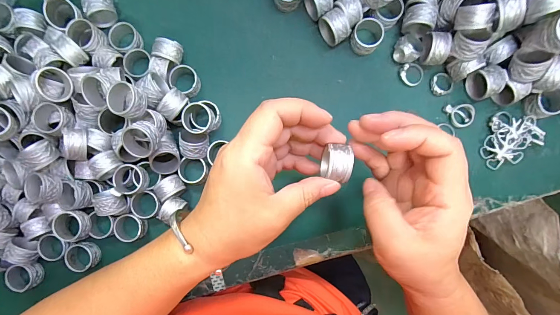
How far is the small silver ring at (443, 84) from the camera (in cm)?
28.2
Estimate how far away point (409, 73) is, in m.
0.280
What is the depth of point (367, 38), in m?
0.269
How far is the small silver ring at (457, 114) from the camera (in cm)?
28.3
